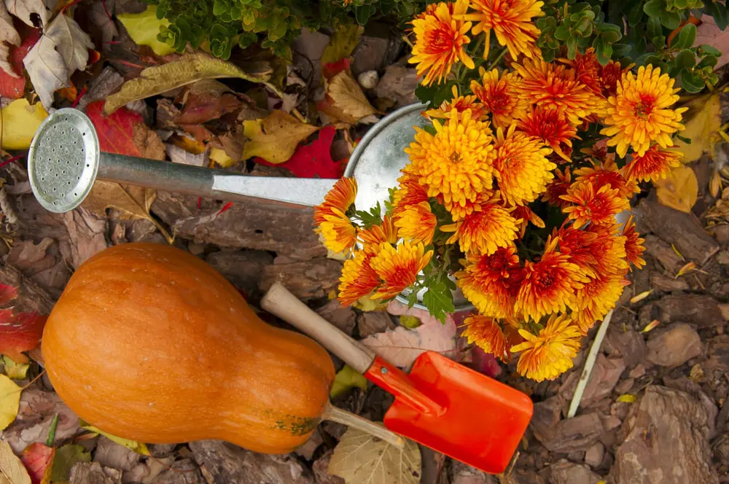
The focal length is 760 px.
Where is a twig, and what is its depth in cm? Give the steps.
Pixel: (589, 366)
Edges: (568, 417), (611, 309)
Apparent size = sqrt((611 - 568)^2 + (417 - 309)^2) = 116 px
True size: about 10.7 cm
Distance = focal length * true size / apparent size = 760 * 10.7 / 116 = 70.1 cm
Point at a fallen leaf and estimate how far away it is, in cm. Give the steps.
Pixel: (177, 77)
Edges: (107, 98), (269, 71)
Apparent size = sqrt((269 - 107)^2 + (98 - 71)^2) = 164 px
True size: about 13.9 cm
Distance = focal length * true size / apparent size = 760 * 13.9 / 164 = 64.4 cm
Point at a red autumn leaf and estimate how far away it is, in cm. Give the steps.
Pixel: (313, 158)
Edges: (256, 162), (345, 159)
Apparent size = sqrt((345 - 256)^2 + (162 - 159)^2) = 89 px
True size: about 8.3 cm
Distance = focal length * true size / apparent size = 760 * 8.3 / 89 = 70.9 cm
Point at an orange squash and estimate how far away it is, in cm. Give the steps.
Pixel: (180, 354)
Edges: (53, 308), (324, 407)
Apparent size = sqrt((324 - 53)^2 + (407 - 308)^2) = 289 px
True size: about 23.4 cm
Distance = focal length * true size / apparent size = 760 * 23.4 / 289 = 61.5 cm
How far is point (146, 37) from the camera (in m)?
0.661
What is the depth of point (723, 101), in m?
0.682
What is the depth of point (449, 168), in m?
0.420
